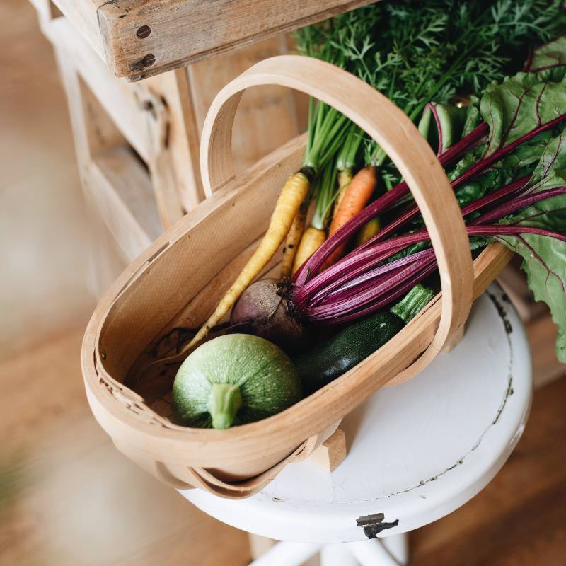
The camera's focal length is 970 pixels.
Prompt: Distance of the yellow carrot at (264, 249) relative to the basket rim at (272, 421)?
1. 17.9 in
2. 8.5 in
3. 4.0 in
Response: 2

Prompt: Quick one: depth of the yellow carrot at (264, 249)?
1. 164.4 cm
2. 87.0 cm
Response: 2

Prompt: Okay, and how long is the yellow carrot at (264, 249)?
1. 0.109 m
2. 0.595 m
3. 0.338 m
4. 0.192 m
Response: 4

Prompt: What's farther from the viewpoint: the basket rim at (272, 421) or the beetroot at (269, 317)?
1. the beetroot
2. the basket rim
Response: 1

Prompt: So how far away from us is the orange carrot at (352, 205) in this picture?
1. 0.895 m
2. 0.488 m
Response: 1

